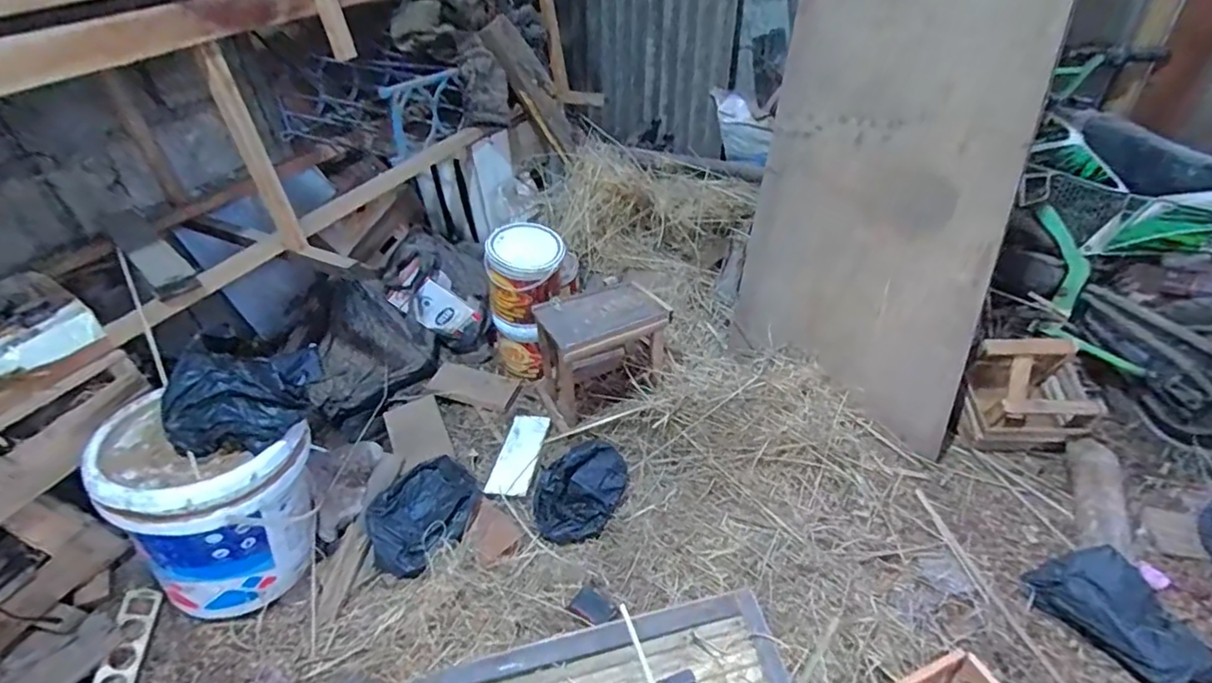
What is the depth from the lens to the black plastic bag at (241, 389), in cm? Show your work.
Edges: (160, 405), (310, 404)
Actual span across the view ≈ 24.0 cm
Span in the image = √((310 - 160)² + (405 - 404)²) = 150 px
Focal length ≈ 580 px
Depth = focal length · actual span / span in the image = 580 · 24.0 / 150 = 92.8 cm
